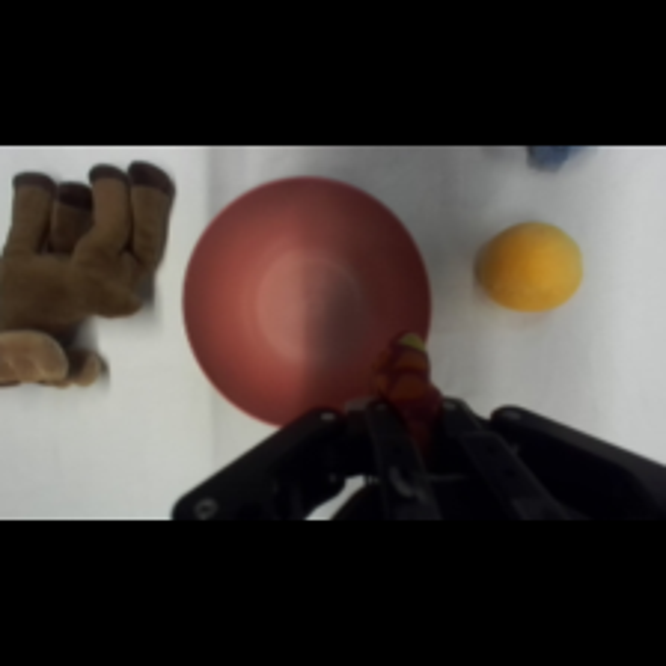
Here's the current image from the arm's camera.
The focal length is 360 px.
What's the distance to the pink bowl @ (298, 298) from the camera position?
roughly 306 mm
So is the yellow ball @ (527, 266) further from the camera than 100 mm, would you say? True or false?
true
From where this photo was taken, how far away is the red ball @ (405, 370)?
roughly 128 mm
